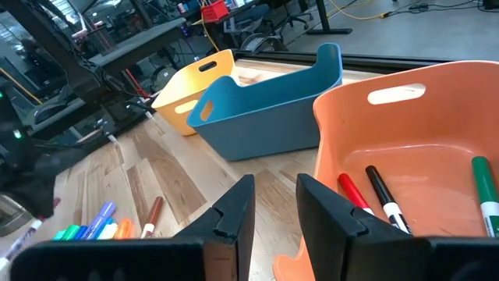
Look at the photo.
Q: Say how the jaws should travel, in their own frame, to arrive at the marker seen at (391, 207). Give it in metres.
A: That's 0.100 m right, 0.066 m down and 0.077 m forward.
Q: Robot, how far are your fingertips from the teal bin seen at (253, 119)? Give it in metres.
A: About 0.183 m from the teal bin.
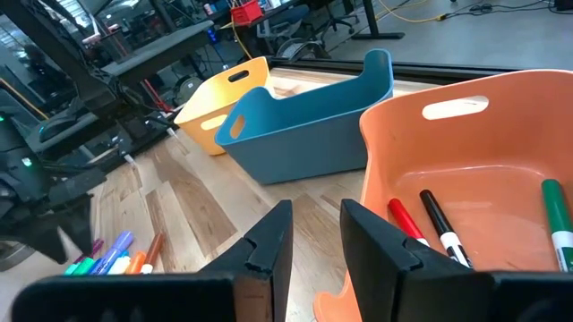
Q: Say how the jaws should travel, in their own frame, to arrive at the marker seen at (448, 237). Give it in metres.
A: That's 0.100 m right, 0.066 m down and 0.077 m forward.
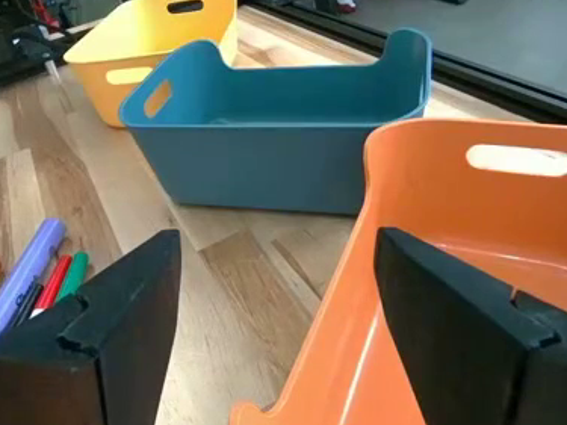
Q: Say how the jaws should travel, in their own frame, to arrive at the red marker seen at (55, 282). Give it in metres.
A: That's 0.125 m left, 0.119 m down and 0.163 m forward.
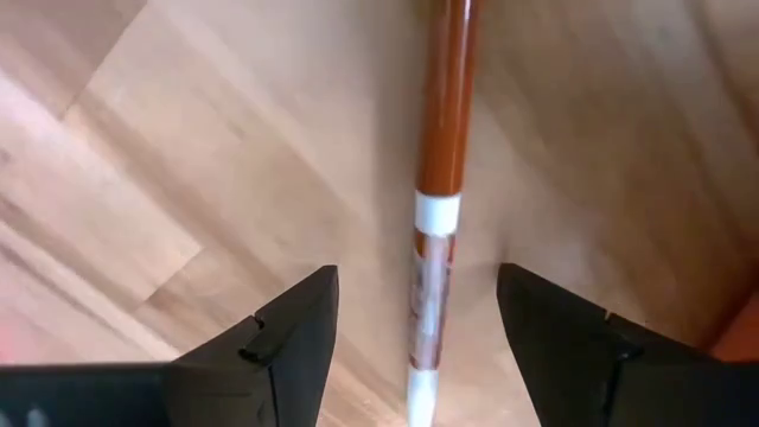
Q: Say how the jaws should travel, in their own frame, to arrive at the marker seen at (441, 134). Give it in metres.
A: That's 0.002 m right, 0.041 m up and 0.003 m back.
